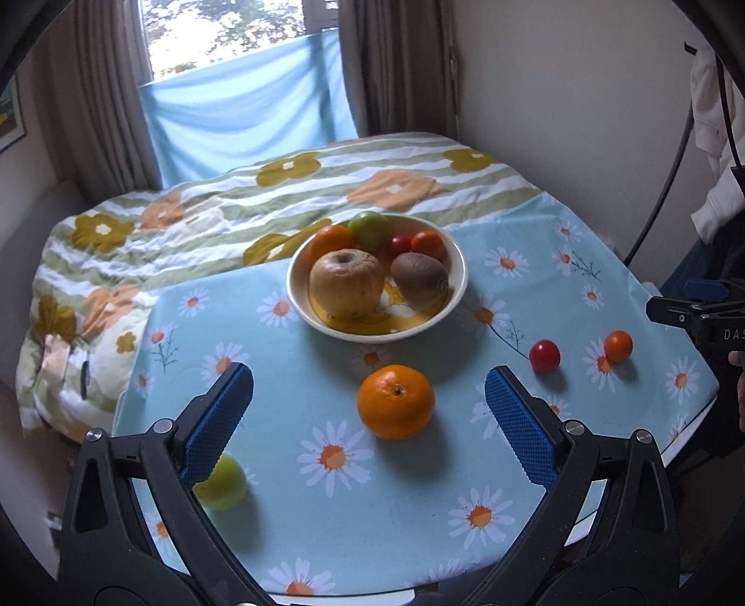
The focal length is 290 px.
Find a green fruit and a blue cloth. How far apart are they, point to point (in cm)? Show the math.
Green fruit: at (371, 230), depth ~ 34.0 cm
Blue cloth: at (278, 99), depth ~ 121.2 cm
Difference in the image plane ~ 101.5 cm
Depth difference = 121.2 - 34.0 = 87.2 cm
Distance = sqrt(difference in the image plane**2 + depth difference**2) = sqrt(101.5**2 + 87.2**2) = 133.8 cm
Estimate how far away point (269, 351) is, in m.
0.284
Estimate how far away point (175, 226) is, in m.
0.868
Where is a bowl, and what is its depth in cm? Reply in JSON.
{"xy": [407, 226], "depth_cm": 37.0}
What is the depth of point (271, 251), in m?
0.685
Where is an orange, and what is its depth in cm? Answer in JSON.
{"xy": [396, 396], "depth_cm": 19.3}
